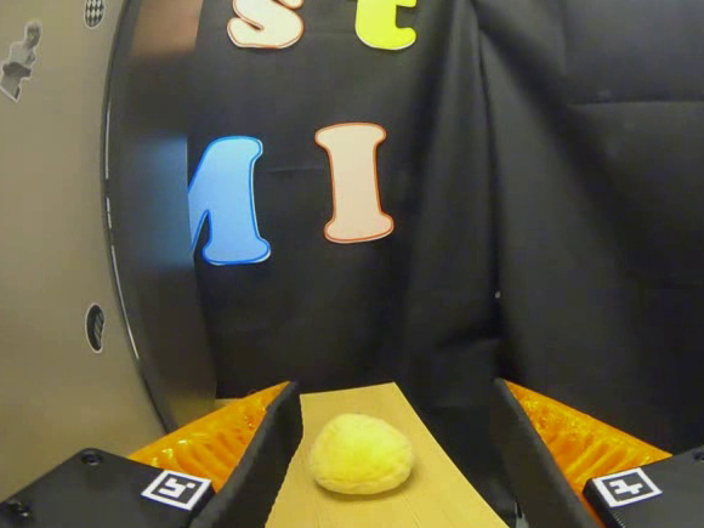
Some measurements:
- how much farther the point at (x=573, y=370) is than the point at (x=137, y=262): 367 millimetres
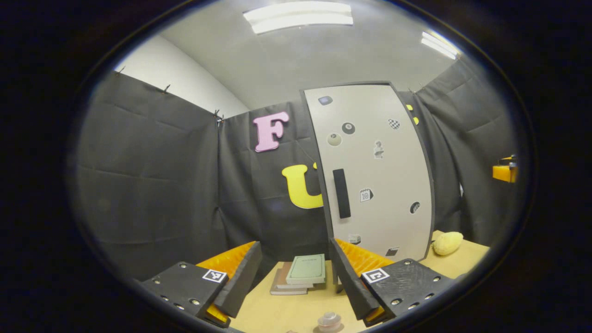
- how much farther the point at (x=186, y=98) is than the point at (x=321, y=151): 639 millimetres
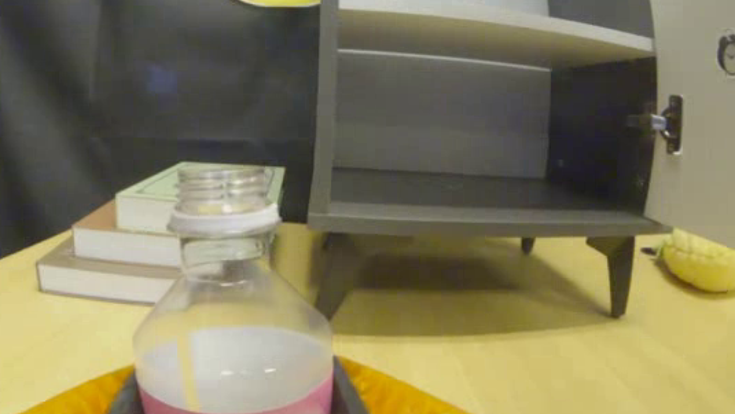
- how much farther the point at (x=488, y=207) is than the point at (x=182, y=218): 366 millimetres
